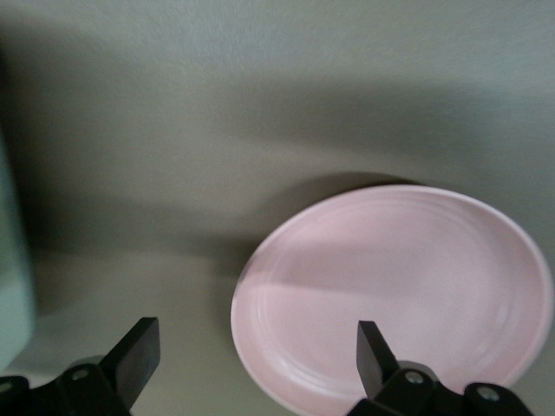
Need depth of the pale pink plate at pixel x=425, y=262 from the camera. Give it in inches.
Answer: Roughly 8.8 in
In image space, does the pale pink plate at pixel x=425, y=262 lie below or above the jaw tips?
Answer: Above
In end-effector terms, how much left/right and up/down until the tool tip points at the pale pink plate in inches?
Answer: Right 4.2 in, up 0.9 in
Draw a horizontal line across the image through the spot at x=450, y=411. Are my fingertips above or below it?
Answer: Above
